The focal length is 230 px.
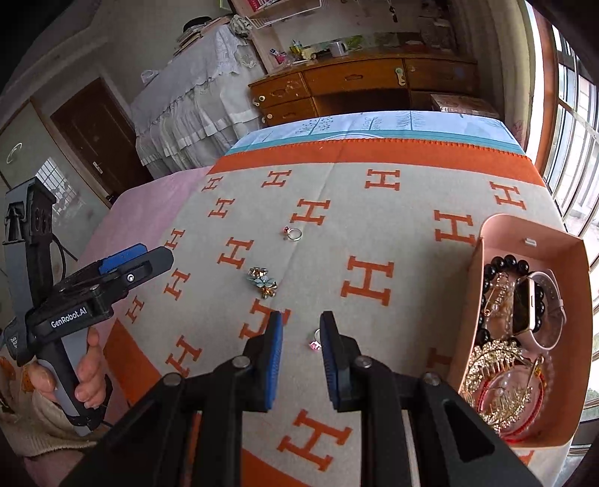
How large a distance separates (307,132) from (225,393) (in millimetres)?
491

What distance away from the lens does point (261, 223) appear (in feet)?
1.00

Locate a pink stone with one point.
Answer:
(315, 344)

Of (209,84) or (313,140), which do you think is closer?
(313,140)

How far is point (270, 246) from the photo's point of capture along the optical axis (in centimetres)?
27.2

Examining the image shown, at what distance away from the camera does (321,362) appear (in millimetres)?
176

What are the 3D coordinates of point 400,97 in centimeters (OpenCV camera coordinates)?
(48.4, -77.4, 82.4)

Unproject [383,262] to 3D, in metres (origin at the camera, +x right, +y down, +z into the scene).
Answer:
(0.079, 0.005, 0.208)

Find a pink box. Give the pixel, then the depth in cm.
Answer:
(487, 247), 16.0 cm

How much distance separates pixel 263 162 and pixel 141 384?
16.91 inches

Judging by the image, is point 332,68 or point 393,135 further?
point 332,68

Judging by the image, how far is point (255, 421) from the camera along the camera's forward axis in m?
0.16

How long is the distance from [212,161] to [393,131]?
4.827 ft

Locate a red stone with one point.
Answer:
[292,232]

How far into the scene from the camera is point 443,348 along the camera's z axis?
0.14 meters

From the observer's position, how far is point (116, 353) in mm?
267

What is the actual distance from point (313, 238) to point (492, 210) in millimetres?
217

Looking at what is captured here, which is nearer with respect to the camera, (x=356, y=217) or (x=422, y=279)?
(x=422, y=279)

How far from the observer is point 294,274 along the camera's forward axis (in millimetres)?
236

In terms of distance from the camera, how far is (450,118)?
0.32 meters
